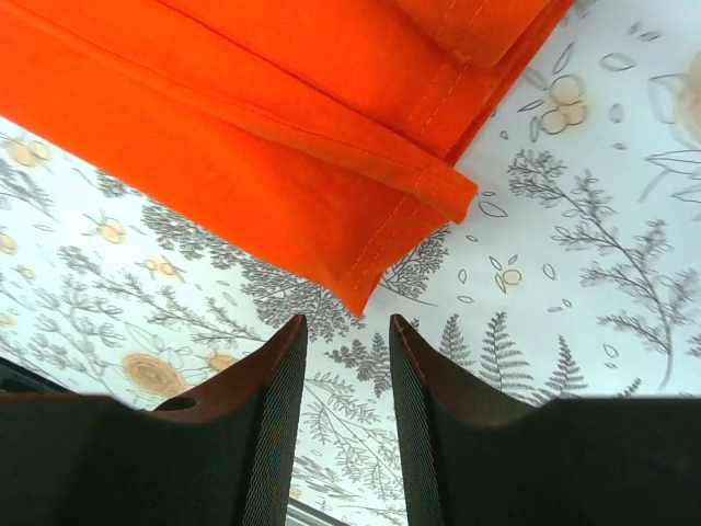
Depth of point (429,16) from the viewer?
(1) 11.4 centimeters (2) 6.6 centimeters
(1)
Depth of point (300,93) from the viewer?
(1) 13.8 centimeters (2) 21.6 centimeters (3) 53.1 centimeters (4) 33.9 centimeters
(1)
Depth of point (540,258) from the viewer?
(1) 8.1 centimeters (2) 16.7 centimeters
(2)
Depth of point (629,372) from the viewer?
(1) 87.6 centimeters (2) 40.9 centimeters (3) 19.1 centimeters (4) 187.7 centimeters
(3)
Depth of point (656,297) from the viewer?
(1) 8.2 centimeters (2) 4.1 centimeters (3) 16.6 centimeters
(3)
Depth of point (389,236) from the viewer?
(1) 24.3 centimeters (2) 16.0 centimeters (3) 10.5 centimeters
(2)
